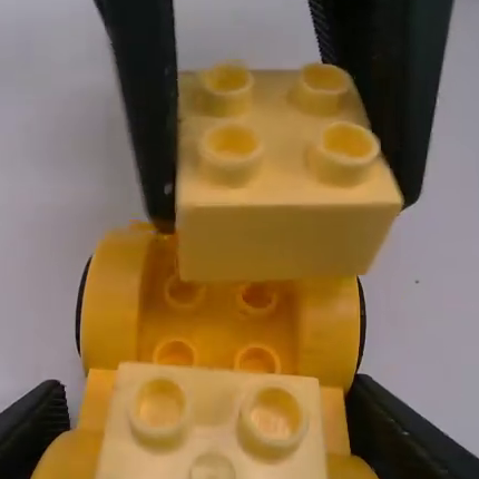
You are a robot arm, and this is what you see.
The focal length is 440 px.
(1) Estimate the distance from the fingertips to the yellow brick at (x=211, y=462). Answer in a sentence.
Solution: The yellow brick at (x=211, y=462) is located 3.6 cm from the end effector's fingertips.
